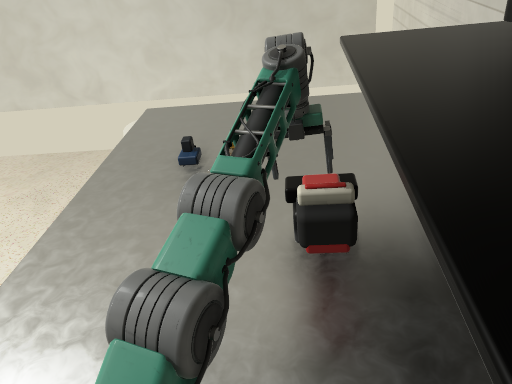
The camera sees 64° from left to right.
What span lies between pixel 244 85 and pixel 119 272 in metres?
4.224

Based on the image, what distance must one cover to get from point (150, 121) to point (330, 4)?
10.639 feet

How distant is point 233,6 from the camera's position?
4.570 m

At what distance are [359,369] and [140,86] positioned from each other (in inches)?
195.06

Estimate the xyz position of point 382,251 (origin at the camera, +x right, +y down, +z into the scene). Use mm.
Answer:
(337, 159, 1082)

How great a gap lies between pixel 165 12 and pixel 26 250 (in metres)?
3.152

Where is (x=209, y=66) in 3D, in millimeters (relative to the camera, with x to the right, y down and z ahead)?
(-567, -1530, 4950)

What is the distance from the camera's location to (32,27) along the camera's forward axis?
191.13 inches

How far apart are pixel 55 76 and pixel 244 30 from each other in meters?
2.492

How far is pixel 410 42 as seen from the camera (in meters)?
1.211

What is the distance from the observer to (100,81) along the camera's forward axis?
515.3cm

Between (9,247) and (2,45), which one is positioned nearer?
(9,247)

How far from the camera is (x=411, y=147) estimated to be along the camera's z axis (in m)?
0.652

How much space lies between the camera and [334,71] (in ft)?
15.990

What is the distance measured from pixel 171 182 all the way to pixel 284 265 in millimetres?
638

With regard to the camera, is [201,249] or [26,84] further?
[26,84]

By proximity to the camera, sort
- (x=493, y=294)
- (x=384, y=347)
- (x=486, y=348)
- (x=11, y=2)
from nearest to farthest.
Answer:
(x=486, y=348)
(x=493, y=294)
(x=384, y=347)
(x=11, y=2)

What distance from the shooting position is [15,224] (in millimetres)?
3041

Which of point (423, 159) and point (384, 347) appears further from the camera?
point (384, 347)

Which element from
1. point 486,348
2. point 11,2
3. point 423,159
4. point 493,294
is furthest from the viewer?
point 11,2

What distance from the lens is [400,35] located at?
1.298m

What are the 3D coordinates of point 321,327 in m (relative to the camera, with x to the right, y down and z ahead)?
(0.144, 0.299, 0.895)

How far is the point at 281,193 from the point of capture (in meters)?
1.378
